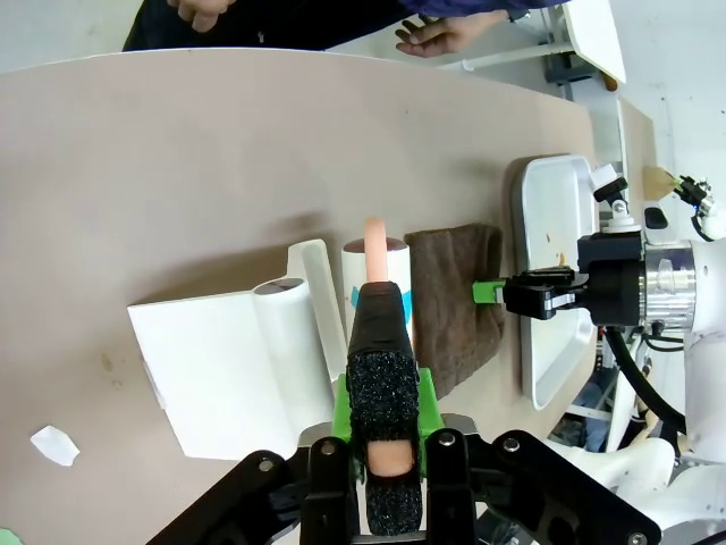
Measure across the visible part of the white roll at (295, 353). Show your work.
Real size: about 2.5 cm
Endpoints: (270, 361), (321, 347)
Size in pixels = sqrt((321 - 270)^2 + (361 - 347)^2) = 53 px
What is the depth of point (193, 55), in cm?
20.7
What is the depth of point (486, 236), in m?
0.439
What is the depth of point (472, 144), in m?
0.425
